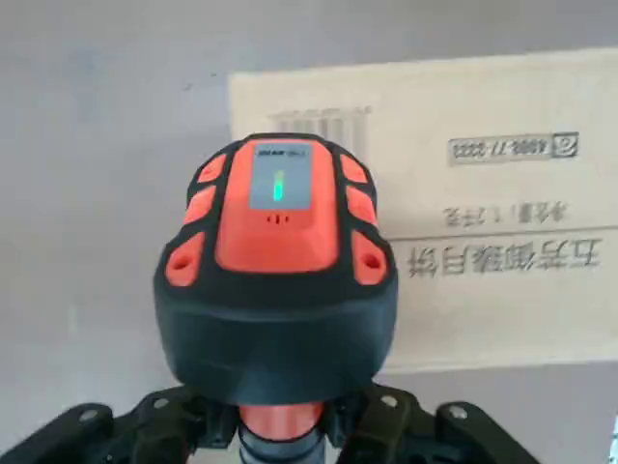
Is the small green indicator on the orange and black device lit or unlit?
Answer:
It is lit.
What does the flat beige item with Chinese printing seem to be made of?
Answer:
It seems to be made of cardboard.
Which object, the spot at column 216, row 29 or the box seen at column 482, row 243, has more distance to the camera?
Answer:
the spot at column 216, row 29
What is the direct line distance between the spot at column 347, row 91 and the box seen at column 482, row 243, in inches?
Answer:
roughly 5 inches
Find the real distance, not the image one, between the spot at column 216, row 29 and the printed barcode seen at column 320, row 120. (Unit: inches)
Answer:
roughly 11 inches
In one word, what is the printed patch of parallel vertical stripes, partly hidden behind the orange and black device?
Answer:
Barcode
